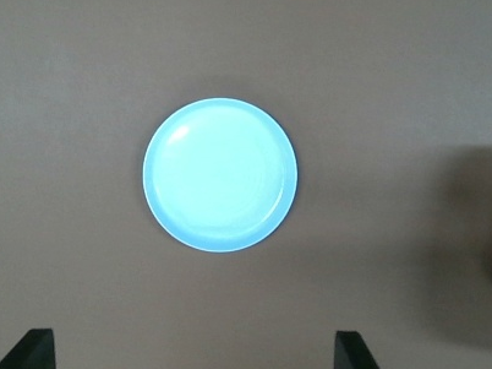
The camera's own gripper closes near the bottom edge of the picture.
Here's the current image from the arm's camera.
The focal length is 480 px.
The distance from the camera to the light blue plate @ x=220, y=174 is 0.585 metres.
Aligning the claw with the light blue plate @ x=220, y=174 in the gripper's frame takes 0.005 metres to the right and 0.029 metres up.
